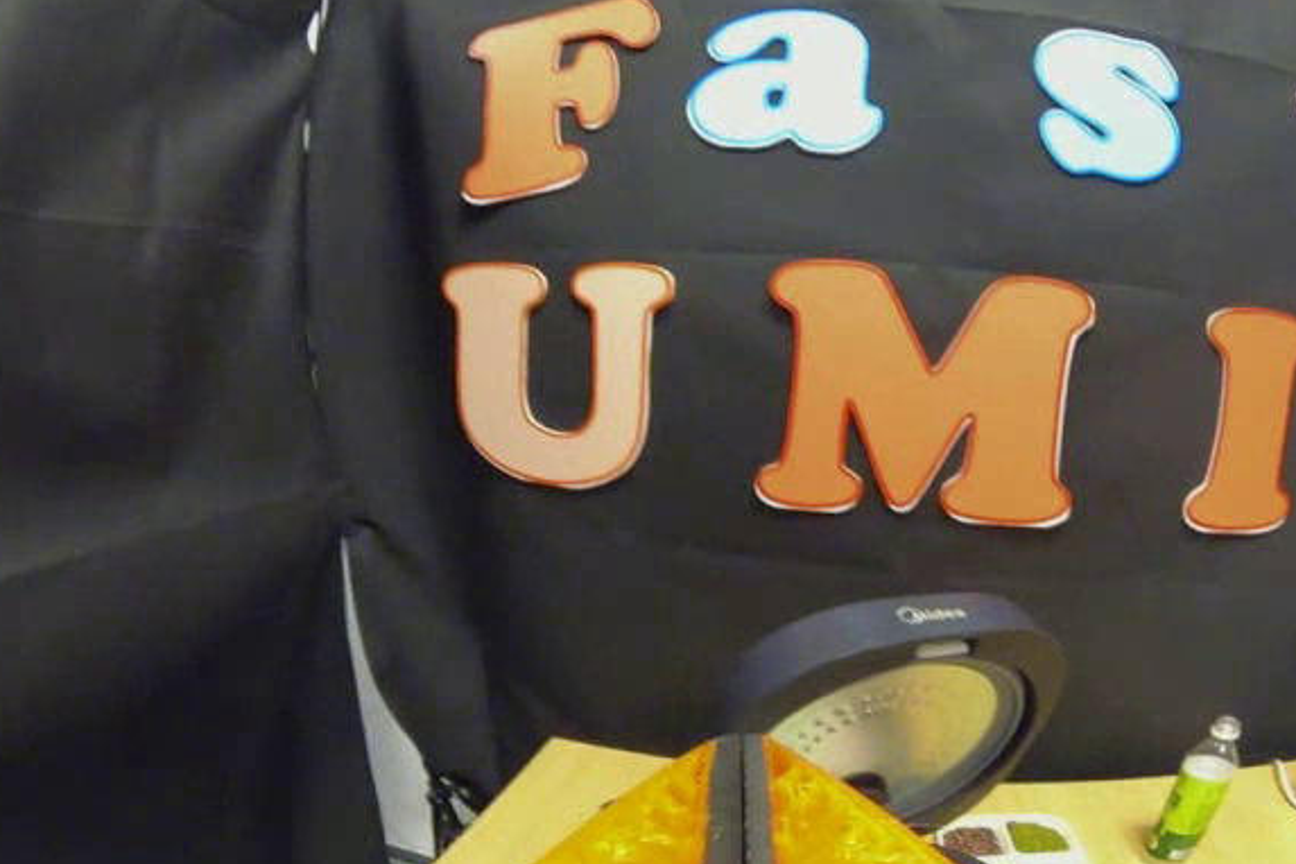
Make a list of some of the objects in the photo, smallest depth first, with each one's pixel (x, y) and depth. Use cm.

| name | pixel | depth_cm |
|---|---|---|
| green bottle | [1206, 774] | 53.2 |
| blue letter | [1111, 93] | 70.9 |
| orange letter | [1000, 381] | 78.0 |
| blue letter | [797, 75] | 78.8 |
| orange letter | [494, 301] | 91.4 |

